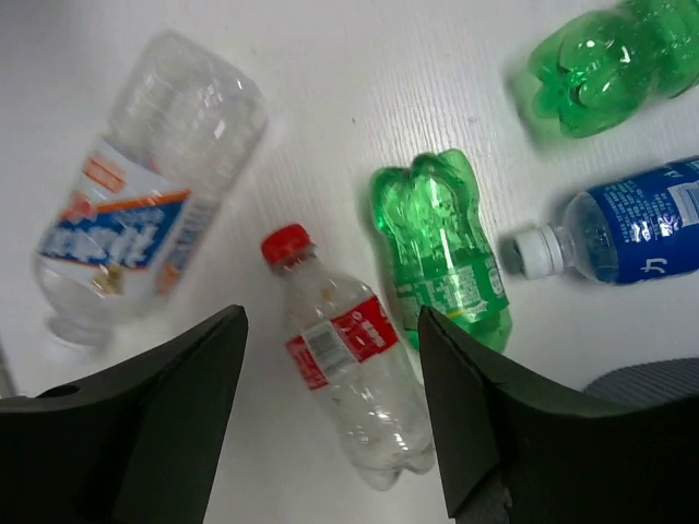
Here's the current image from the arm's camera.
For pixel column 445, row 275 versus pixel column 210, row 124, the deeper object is pixel column 210, row 124.
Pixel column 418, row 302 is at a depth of 9.1 inches.
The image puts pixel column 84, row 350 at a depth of 11.6 inches.
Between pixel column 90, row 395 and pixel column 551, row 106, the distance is 10.3 inches.
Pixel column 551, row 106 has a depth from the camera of 9.6 inches.
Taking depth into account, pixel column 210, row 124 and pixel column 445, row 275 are 7.0 inches apart.
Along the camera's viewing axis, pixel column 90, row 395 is 2.9 inches out.
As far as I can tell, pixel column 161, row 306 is 11.4 inches from the camera.
